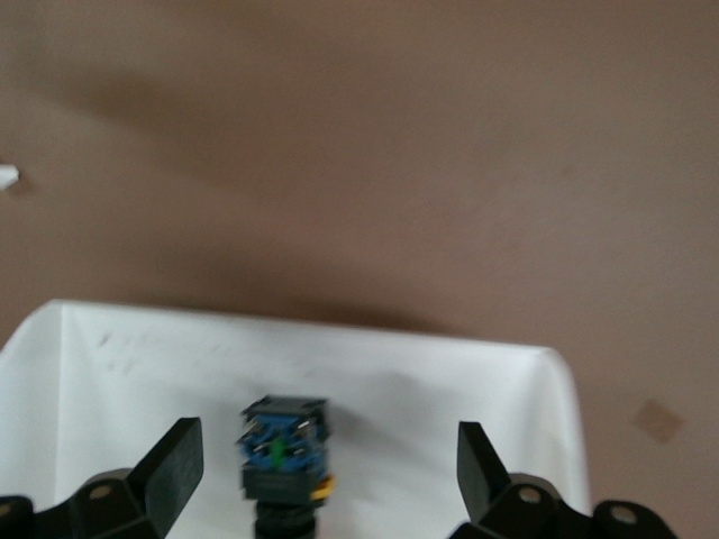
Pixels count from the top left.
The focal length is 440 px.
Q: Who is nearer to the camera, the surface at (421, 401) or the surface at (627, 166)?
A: surface at (421, 401)
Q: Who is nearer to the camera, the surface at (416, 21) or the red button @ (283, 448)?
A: red button @ (283, 448)
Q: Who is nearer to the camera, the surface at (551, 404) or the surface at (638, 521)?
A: surface at (638, 521)
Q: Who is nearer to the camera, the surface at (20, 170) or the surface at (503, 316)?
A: surface at (503, 316)
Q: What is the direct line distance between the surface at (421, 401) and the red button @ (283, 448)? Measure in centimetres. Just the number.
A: 7.6
